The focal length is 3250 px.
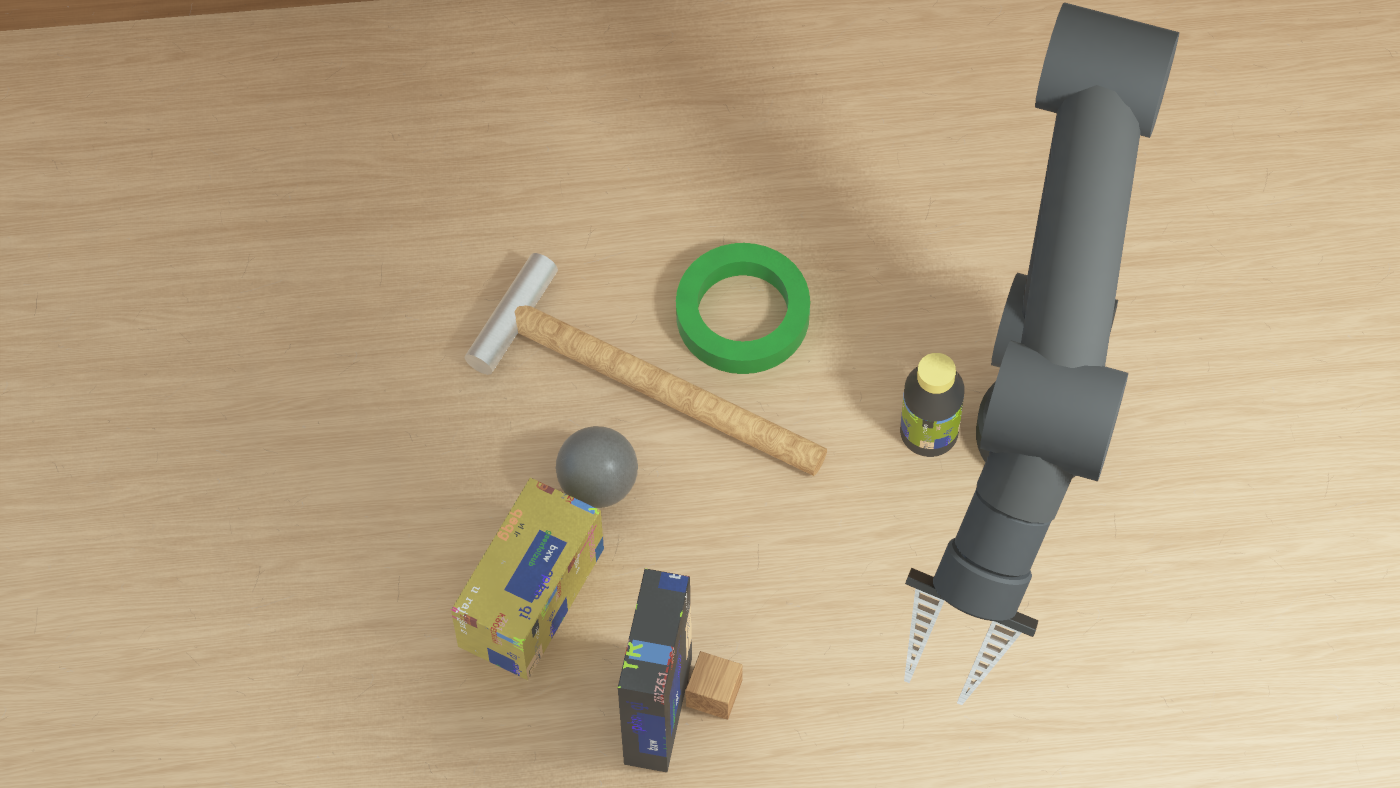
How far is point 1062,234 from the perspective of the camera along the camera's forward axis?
7.096 feet

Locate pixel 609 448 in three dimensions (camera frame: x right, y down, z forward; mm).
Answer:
(-73, 44, 2607)

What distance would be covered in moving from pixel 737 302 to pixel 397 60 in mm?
384

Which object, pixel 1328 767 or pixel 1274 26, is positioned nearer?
pixel 1328 767

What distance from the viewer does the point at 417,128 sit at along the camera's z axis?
9.255 ft

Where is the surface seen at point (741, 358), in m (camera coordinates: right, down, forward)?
(0.034, -0.029, 2.689)

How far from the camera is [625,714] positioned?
245.4 cm

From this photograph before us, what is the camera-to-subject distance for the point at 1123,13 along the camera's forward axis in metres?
2.869

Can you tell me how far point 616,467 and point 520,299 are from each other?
0.194m

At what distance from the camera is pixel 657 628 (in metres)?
2.428

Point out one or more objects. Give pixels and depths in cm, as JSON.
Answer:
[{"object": "block", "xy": [714, 685], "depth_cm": 254.5}, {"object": "box", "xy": [655, 670], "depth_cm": 241.3}]

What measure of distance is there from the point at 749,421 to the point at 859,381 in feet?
0.353

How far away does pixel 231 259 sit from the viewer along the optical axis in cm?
276.3

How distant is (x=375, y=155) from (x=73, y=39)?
0.298m

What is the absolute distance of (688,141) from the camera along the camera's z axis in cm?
281.3

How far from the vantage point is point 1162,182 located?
2790 mm

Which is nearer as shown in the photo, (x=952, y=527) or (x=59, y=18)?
(x=952, y=527)

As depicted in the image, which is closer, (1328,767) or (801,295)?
(1328,767)
